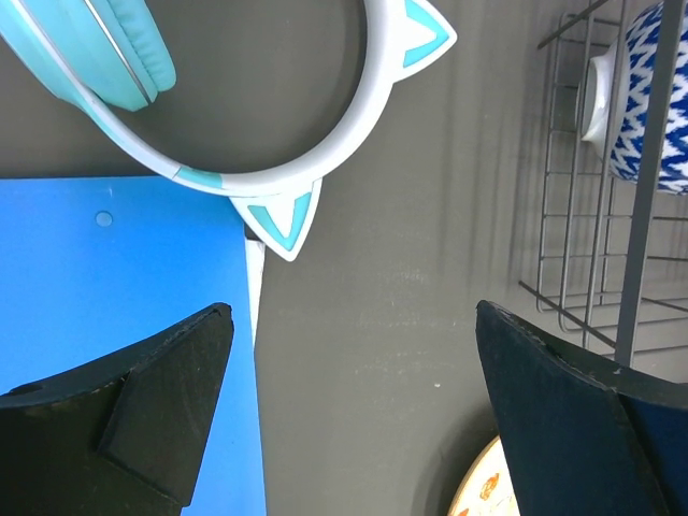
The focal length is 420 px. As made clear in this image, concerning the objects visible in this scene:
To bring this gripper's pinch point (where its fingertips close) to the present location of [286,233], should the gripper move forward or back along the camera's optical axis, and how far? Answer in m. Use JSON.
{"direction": "forward", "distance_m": 0.095}

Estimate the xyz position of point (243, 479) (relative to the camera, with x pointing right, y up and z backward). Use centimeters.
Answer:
(-7.2, -15.0, -28.2)

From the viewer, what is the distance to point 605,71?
0.249m

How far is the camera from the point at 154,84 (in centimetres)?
19.1

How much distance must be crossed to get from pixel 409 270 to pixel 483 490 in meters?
0.197

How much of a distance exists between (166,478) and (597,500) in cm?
9.3

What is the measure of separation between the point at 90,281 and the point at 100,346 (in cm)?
3.9

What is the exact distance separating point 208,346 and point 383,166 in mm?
187

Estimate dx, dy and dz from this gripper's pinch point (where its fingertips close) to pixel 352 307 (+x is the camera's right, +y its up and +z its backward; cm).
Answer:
(0.1, -1.5, -14.0)

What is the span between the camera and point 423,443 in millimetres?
327

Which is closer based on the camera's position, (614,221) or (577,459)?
(577,459)

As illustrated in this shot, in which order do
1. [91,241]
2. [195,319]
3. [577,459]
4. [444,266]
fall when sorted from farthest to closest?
[444,266] → [91,241] → [195,319] → [577,459]

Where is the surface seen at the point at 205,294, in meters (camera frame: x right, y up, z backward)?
(-0.087, -0.021, -0.253)

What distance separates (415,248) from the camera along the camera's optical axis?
0.972ft

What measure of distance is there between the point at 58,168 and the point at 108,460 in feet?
0.668

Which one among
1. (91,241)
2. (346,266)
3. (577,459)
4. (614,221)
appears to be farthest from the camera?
(614,221)

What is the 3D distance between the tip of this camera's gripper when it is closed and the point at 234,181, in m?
0.115

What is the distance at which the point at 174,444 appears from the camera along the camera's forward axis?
4.15 inches

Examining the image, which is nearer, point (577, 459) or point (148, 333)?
point (577, 459)

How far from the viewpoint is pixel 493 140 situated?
0.985ft

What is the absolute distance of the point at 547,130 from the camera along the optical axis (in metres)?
0.312

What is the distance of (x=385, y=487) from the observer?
0.323 meters

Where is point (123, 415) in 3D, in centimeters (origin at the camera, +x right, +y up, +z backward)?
(-4.5, -3.1, -8.3)

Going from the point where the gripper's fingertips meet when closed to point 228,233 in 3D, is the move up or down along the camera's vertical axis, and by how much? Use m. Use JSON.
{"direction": "up", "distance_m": 0.034}

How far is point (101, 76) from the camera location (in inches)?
6.89

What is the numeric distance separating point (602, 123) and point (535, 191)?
0.074 meters

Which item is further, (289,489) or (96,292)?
(289,489)
